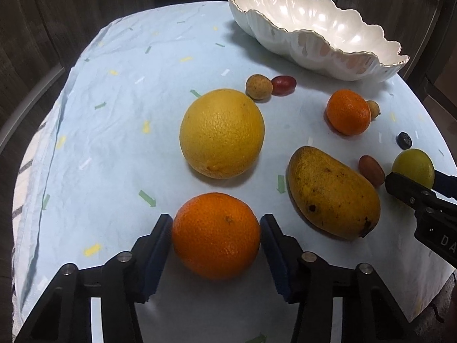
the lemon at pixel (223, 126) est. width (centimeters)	4.9
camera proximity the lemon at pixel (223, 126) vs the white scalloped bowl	lemon
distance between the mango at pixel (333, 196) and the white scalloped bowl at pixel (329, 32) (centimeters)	35.1
